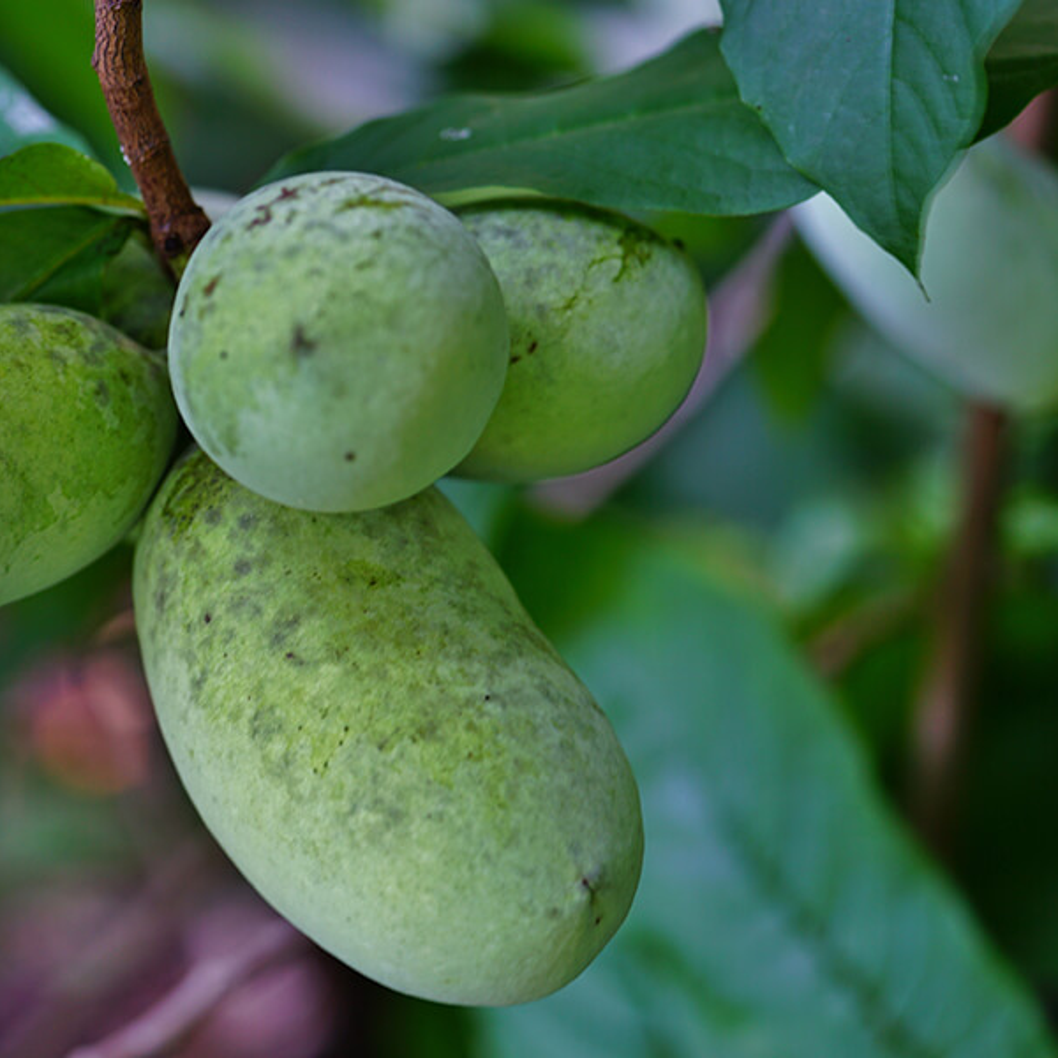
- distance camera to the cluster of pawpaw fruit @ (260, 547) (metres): 0.32
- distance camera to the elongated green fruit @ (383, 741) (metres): 0.30
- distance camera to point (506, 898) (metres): 0.29
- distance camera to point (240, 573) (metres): 0.32
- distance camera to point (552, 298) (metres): 0.32
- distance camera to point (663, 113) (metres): 0.36
